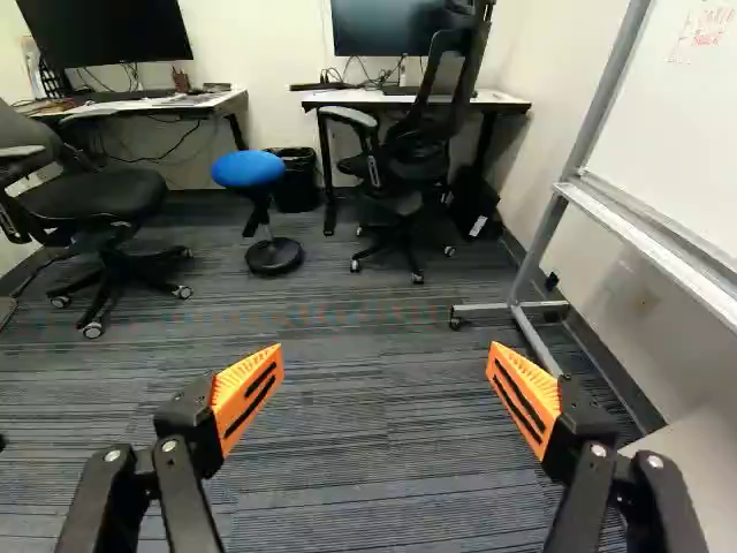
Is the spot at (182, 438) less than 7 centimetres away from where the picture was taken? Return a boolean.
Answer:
false
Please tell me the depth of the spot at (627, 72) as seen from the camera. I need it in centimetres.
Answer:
Around 65.2 centimetres.
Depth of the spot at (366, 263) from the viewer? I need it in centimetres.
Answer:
The depth is 166.9 centimetres.
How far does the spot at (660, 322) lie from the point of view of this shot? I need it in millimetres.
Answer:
That's 875 millimetres.
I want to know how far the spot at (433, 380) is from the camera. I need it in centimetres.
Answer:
It's 108.1 centimetres away.
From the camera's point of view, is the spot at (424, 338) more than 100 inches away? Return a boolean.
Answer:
false
